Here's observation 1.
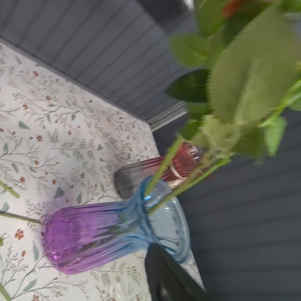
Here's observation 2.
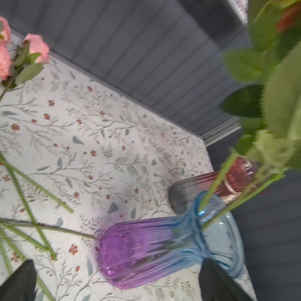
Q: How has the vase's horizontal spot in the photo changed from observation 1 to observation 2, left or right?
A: right
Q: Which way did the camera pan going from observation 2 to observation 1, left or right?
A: right
